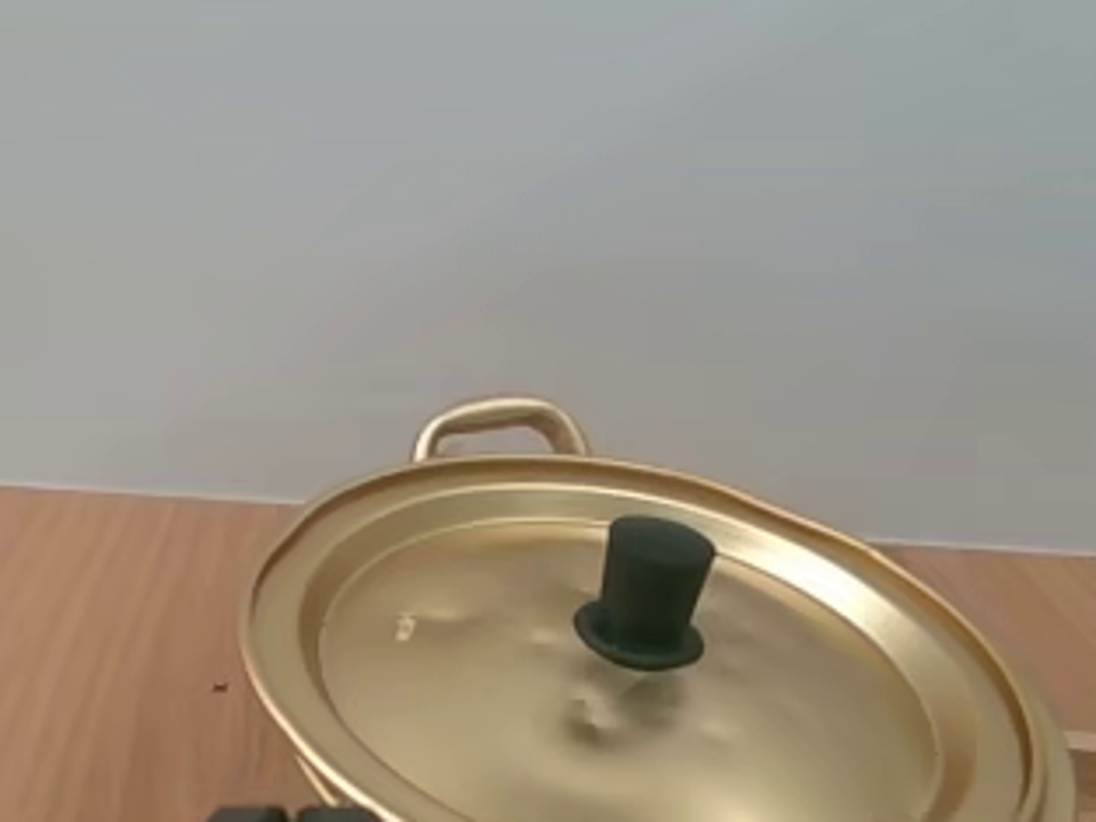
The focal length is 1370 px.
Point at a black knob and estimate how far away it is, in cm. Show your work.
Pixel: (646, 592)
Edges: (632, 669), (654, 517)
Size in the image = sqrt((654 - 632)^2 + (669 - 517)^2) = 154 px
True size ≈ 3.2 cm
Distance = focal length * true size / size in the image = 1370 * 3.2 / 154 = 28.5 cm
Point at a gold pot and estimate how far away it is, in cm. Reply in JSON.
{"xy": [695, 809], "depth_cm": 24.9}
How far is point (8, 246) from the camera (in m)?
0.451
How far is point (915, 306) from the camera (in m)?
0.465
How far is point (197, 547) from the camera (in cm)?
46.6
